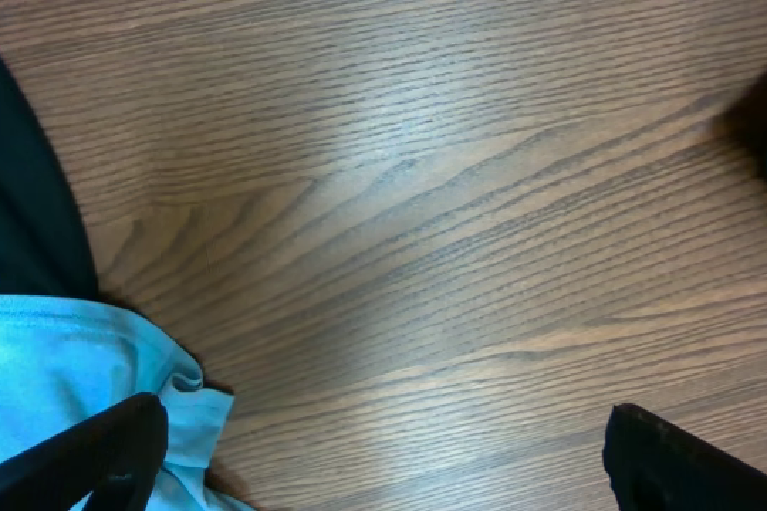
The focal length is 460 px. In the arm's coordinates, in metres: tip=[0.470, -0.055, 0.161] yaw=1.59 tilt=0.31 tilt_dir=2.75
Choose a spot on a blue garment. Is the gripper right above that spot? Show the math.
Blue garment: at (41, 359)
Going straight down, the gripper lands at: (350, 267)
Error right in the image ≈ -0.149 m
Error up in the image ≈ -0.038 m
Image right, in the arm's axes = (cos(yaw), sin(yaw)) = (cos(1.59), sin(1.59)) = (-0.019, 1.000)
Image up, in the arm's axes = (-sin(yaw), cos(yaw)) = (-1.000, -0.019)
Move = error right * image right + error up * image up = -0.149 * (-0.019, 1.000) + (-0.038) * (-1.000, -0.019) = (0.041, -0.148) m
Goal = tip + move = (0.470, -0.055) + (0.041, -0.148) = (0.511, -0.203) m
Distance to move = sqrt(0.041^2 + (-0.148)^2) = 0.154 m
Lined up (within 0.02 m)? 0.154 >= 0.02, so no
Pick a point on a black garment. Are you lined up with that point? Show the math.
Black garment: at (39, 261)
Going straight down, the gripper lands at: (350, 267)
Error right in the image ≈ -0.152 m
Error up in the image ≈ 0.008 m
Image right, in the arm's axes = (cos(yaw), sin(yaw)) = (cos(1.59), sin(1.59)) = (-0.019, 1.000)
Image up, in the arm's axes = (-sin(yaw), cos(yaw)) = (-1.000, -0.019)
Move = error right * image right + error up * image up = -0.152 * (-0.019, 1.000) + 0.008 * (-1.000, -0.019) = (-0.005, -0.152) m
Goal = tip + move = (0.470, -0.055) + (-0.005, -0.152) = (0.465, -0.207) m
Distance to move = sqrt((-0.005)^2 + (-0.152)^2) = 0.152 m
Lined up (within 0.02 m)? 0.152 >= 0.02, so no
